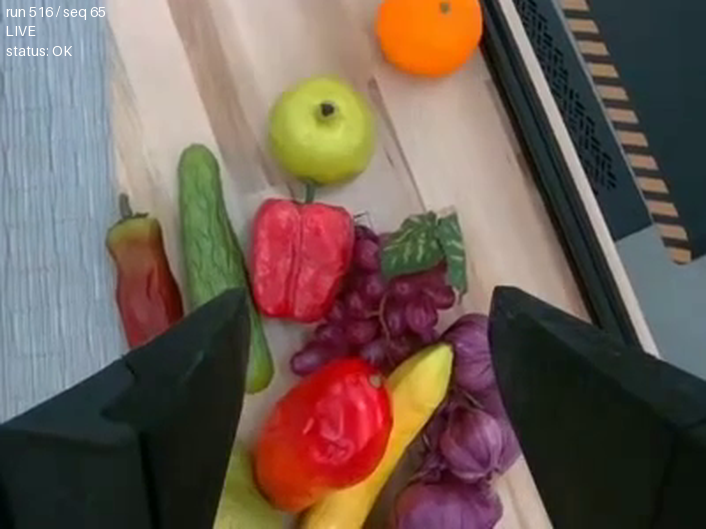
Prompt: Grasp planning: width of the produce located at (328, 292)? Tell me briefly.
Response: About 2.5 inches across.

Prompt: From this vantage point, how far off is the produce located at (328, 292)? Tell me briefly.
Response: Roughly 14.5 inches from the viewpoint.

